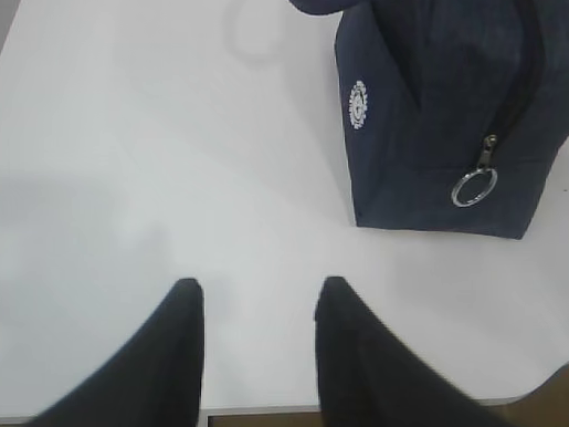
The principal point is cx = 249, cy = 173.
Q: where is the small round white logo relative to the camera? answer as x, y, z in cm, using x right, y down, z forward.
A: 7.8, -5.7, 39.2
